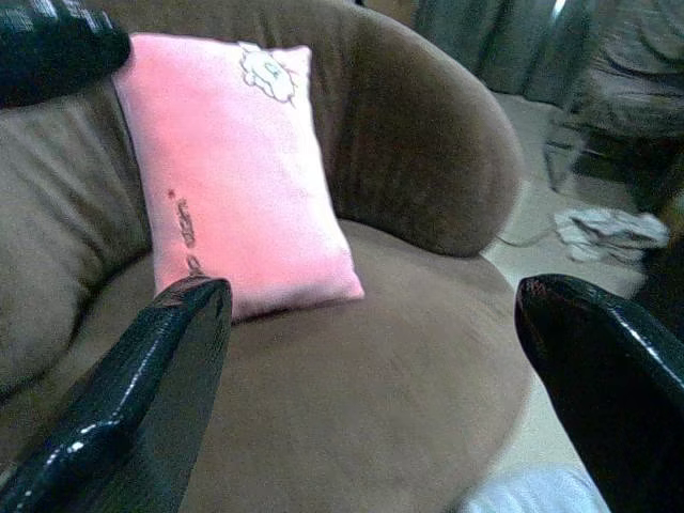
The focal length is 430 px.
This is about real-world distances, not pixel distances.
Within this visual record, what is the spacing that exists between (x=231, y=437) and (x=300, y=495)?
8.9cm

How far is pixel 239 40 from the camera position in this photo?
660 mm

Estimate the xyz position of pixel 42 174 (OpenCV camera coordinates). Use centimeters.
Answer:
(-34.1, -8.9, 49.4)

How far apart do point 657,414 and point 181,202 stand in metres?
0.503

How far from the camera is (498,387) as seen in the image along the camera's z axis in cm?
56.4

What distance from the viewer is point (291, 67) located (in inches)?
24.43

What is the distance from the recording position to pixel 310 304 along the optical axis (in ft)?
1.895

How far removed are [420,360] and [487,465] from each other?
139 millimetres

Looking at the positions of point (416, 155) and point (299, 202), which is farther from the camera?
point (416, 155)

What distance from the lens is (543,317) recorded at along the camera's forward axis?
0.092 metres

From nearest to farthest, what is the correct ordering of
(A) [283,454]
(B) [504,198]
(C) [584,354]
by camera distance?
(C) [584,354] < (A) [283,454] < (B) [504,198]

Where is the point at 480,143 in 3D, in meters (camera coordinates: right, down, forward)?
(0.221, -0.173, 0.689)

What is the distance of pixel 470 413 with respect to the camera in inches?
20.60

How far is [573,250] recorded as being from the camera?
1486 mm

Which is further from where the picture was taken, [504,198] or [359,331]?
[504,198]

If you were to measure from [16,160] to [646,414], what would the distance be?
0.575 meters

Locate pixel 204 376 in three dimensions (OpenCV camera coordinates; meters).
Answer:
(-0.027, 0.024, 0.085)

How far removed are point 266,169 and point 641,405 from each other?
1.692 feet

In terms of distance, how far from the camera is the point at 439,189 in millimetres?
725

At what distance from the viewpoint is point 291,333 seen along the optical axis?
0.549 m

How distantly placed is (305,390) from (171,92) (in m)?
0.391

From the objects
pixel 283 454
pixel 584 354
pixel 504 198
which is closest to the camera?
pixel 584 354
